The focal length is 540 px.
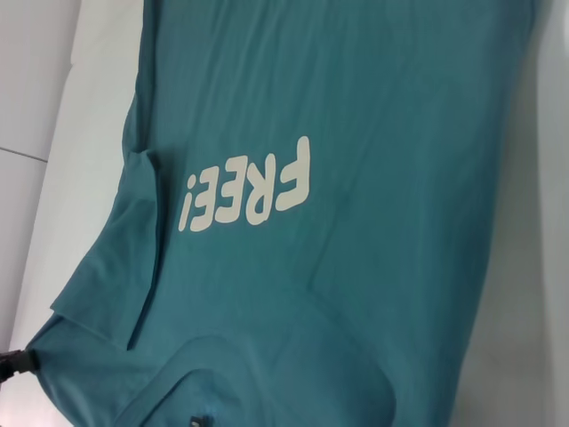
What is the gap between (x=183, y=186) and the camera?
1.610ft

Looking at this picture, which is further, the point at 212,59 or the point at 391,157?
the point at 212,59

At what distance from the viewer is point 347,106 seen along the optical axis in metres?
0.34

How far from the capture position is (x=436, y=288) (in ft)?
0.82

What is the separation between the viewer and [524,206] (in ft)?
0.79

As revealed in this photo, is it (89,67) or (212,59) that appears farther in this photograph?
(89,67)

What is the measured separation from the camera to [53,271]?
774 millimetres

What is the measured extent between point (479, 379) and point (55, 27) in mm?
1010

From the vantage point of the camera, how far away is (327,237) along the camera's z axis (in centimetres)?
32.0

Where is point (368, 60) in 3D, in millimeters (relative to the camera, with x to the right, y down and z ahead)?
(48, -95, 333)

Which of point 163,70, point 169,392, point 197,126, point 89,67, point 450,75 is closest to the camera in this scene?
point 450,75

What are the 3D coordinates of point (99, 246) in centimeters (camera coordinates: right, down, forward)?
(-19.0, 3.1, 53.9)

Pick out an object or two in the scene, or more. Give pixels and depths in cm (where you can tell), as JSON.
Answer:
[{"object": "small neck label", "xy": [197, 422]}, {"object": "shirt", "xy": [356, 133], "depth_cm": 32.5}]

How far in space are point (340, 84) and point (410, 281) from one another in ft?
0.48

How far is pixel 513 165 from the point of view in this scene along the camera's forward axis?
0.25m

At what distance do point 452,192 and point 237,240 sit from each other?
0.19 metres

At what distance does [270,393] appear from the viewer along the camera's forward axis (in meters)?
0.31

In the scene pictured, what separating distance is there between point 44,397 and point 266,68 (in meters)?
0.51
